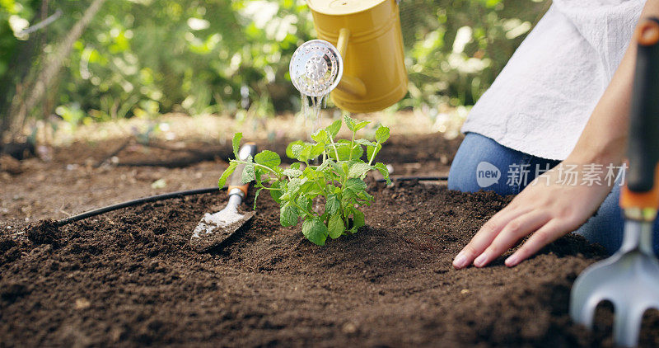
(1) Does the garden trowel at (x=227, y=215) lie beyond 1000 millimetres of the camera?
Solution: no
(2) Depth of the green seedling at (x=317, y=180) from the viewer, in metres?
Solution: approx. 0.661 metres
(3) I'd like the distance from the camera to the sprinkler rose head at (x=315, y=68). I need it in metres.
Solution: approx. 0.668 metres
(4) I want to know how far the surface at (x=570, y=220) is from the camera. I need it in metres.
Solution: approx. 0.562 metres
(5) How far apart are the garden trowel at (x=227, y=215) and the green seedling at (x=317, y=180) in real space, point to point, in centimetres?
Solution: approx. 16.1 centimetres
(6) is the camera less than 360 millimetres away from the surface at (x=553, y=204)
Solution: no
